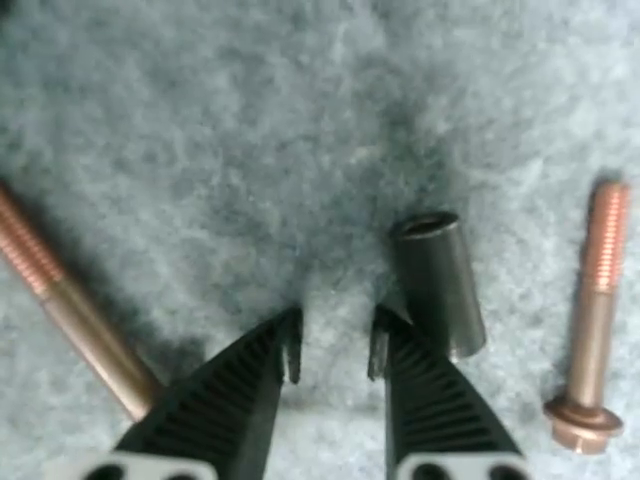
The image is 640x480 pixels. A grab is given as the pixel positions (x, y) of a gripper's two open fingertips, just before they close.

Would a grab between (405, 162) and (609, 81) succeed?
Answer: No

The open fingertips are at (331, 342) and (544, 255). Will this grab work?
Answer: Yes

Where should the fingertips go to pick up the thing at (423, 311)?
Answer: [[363, 312], [505, 258]]

